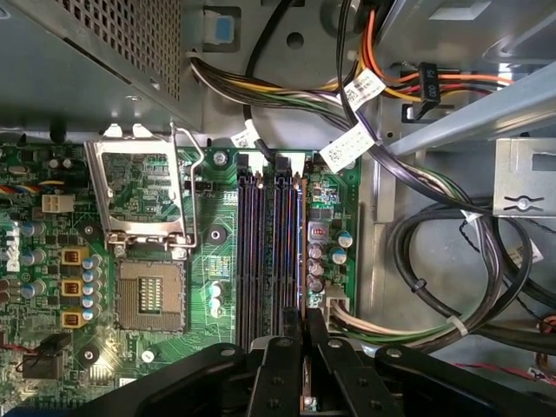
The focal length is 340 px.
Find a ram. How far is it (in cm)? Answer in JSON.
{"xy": [301, 252], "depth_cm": 19.0}
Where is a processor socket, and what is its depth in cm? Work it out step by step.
Pixel: (148, 295)
Opposite edges: (149, 329), (151, 262)
Size in the image = √((151 - 149)² + (329 - 262)²) = 67 px
True size ≈ 4.0 cm
Depth = focal length · true size / size in the image = 340 · 4.0 / 67 = 20.3 cm
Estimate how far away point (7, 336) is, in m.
0.205
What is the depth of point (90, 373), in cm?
20.4
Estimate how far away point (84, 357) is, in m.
0.204
